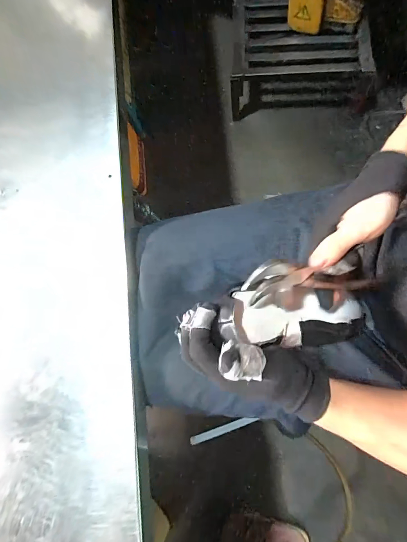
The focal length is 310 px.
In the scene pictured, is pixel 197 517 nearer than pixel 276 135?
Yes

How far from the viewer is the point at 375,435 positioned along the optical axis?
0.981ft

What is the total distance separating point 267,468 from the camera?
3.656 feet

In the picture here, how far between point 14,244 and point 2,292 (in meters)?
0.074

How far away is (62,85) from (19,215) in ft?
0.768

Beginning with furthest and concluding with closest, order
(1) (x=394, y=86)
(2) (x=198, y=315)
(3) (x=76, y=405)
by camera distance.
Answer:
1. (1) (x=394, y=86)
2. (3) (x=76, y=405)
3. (2) (x=198, y=315)

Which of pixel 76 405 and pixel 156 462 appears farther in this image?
pixel 156 462

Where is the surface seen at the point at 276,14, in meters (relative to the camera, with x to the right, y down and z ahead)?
(0.250, -0.881, 0.937)

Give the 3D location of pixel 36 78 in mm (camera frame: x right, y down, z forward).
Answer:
(-272, -324, 508)

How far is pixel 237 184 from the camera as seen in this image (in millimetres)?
1222

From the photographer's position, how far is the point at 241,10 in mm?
949

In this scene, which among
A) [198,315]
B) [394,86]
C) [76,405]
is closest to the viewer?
[198,315]

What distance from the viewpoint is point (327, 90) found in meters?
1.101

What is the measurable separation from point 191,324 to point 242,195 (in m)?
1.004

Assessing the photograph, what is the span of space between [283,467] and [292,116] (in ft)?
4.179

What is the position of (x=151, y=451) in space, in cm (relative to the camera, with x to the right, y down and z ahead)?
(-15.6, 56.4, 111.3)

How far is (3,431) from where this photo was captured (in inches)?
17.53

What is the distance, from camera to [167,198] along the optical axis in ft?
3.811

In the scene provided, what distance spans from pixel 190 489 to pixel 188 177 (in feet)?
3.405

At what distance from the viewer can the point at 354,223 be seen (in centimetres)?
27.7

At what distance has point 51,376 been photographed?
44.6 cm

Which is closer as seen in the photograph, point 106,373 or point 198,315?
point 198,315

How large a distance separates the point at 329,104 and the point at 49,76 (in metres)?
1.007
